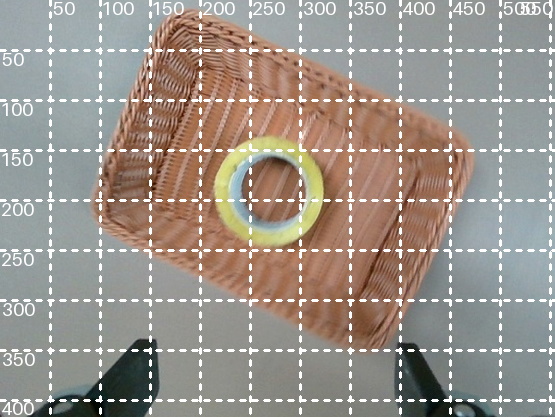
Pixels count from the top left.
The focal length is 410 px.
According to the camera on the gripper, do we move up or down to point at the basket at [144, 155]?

up

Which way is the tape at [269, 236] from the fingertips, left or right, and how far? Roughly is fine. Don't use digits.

one inch to the left

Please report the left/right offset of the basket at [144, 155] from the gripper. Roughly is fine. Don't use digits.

six inches to the left

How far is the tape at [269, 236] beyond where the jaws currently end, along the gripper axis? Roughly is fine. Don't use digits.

ten inches

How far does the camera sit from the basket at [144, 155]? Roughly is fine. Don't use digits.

eighteen inches

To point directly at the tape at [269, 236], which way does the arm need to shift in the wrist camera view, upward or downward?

up

